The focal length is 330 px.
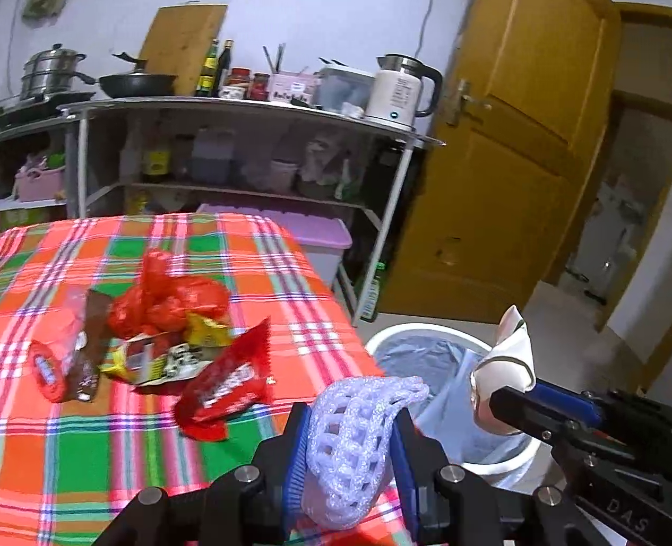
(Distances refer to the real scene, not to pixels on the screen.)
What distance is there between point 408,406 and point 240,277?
29.3cm

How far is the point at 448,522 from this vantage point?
5.5 centimetres

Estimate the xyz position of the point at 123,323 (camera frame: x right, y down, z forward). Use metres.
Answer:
(-0.173, 0.034, 0.223)

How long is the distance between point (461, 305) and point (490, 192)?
0.531 metres

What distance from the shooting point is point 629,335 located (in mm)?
1683

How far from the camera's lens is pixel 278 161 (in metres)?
1.168

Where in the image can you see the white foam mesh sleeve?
[355,449]

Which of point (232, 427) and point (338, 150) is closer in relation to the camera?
point (232, 427)

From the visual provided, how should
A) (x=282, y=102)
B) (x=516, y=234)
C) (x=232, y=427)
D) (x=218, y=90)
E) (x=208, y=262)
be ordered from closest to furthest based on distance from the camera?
(x=232, y=427), (x=208, y=262), (x=282, y=102), (x=218, y=90), (x=516, y=234)

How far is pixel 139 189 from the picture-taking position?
1124mm

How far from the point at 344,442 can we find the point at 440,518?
42 millimetres

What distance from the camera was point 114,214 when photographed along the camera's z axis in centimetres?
109.9

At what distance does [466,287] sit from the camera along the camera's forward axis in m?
1.359

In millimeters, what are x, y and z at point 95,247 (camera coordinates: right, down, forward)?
(-318, -48, 349)

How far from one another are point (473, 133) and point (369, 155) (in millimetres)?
443

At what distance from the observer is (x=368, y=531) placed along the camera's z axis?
14.3 centimetres

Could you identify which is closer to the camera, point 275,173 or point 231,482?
point 231,482

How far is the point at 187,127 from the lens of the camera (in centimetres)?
105.6
